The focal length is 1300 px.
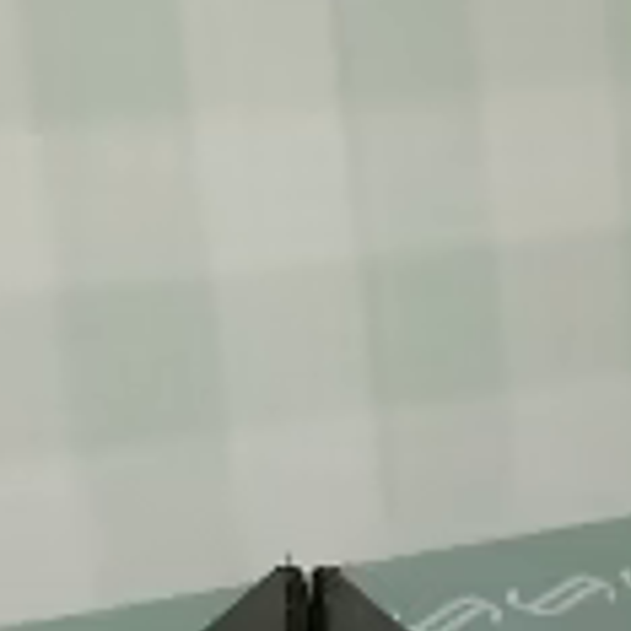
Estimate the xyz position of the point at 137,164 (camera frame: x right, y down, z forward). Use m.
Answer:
(-0.043, -0.037, 0.321)

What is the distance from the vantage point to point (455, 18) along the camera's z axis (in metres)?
0.341

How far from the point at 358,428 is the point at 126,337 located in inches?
2.56

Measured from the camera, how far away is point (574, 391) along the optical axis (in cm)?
35.5

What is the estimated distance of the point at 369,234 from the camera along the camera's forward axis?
0.338 m

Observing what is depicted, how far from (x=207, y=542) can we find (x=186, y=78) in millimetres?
116

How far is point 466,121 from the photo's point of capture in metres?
0.344

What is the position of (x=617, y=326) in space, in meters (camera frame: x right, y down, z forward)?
(0.083, 0.003, 0.358)

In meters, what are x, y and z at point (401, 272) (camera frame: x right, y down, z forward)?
(0.023, -0.011, 0.340)

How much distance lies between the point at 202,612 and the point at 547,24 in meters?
0.178

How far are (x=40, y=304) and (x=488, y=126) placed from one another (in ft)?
0.410

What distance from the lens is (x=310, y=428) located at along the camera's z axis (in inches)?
13.18

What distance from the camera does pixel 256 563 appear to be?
1.087 ft

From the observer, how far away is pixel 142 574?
0.323 meters

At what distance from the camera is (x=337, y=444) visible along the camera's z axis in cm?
33.7

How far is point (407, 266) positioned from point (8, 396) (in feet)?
0.351

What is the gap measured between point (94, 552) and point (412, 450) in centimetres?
8.7

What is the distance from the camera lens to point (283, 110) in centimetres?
33.0
